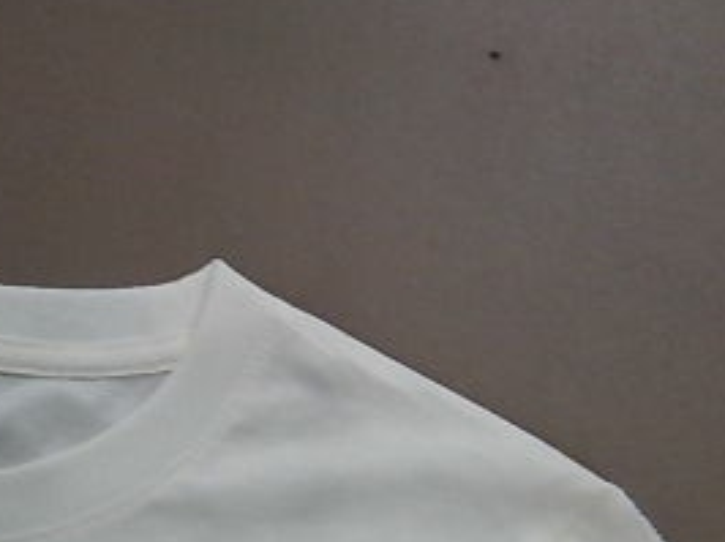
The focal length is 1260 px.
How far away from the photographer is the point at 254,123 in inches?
16.11

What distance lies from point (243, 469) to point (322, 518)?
28 millimetres

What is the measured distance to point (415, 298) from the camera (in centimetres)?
39.9

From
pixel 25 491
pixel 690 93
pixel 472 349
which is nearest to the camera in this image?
pixel 25 491

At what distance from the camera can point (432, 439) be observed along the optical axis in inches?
15.02

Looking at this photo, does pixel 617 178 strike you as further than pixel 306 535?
Yes

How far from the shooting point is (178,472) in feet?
1.22

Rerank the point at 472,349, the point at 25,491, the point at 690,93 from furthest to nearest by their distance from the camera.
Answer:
the point at 690,93, the point at 472,349, the point at 25,491

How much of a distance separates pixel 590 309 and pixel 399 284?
0.194 feet

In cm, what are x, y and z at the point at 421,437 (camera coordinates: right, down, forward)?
(1.7, 5.0, 38.2)

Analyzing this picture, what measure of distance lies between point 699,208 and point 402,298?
3.88 inches

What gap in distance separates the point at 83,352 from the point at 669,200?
19.0 cm

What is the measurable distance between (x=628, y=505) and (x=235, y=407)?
0.12 metres

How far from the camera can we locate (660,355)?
403 mm

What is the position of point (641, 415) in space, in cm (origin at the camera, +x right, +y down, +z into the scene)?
(8.4, 4.4, 39.7)

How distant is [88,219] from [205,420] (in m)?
0.07

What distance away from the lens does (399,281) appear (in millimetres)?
400

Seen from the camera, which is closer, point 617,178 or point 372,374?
point 372,374

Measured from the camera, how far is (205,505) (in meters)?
0.37

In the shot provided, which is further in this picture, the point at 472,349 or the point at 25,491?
the point at 472,349

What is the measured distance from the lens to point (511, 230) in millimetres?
409

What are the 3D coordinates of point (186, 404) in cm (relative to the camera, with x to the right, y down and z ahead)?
(-5.3, 4.1, 37.9)

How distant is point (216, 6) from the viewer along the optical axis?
419 mm
